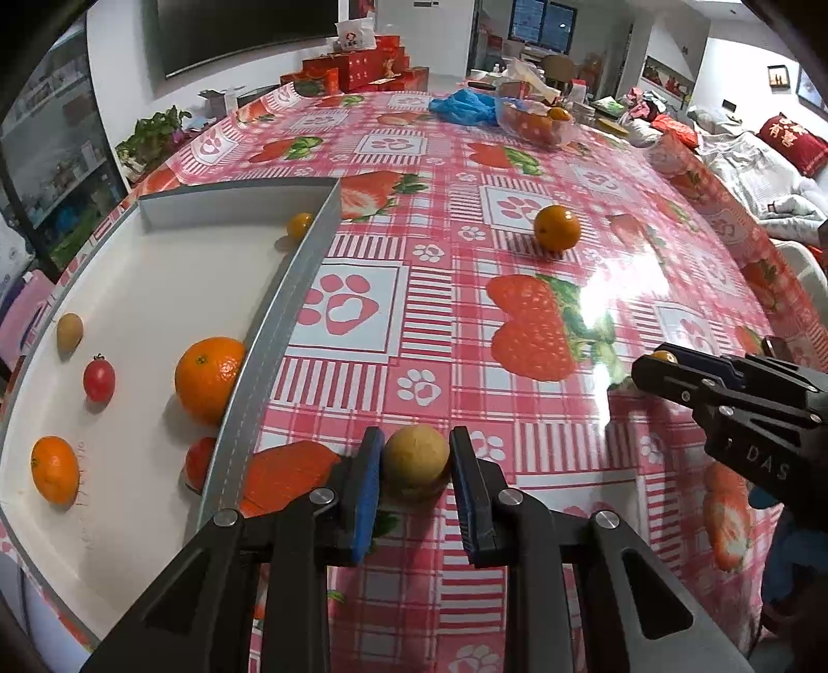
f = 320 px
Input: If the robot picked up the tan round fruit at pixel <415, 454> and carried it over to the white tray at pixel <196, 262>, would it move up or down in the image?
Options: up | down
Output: up
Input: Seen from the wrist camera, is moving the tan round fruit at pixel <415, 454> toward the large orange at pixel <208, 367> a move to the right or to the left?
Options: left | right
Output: left
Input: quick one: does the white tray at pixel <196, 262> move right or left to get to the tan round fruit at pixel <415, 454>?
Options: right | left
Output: right
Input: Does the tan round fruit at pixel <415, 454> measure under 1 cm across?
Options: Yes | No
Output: No
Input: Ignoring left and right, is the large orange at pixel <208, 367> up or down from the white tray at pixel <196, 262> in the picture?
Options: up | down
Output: down
